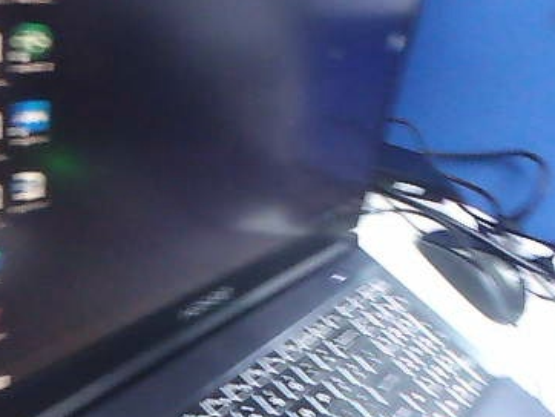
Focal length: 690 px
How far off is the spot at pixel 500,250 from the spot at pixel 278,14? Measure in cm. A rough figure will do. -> 33 cm.
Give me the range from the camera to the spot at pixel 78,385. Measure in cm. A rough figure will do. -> 32 cm.
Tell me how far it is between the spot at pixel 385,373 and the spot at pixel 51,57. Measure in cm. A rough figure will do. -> 27 cm.
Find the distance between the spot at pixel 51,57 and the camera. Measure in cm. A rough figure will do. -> 23 cm.
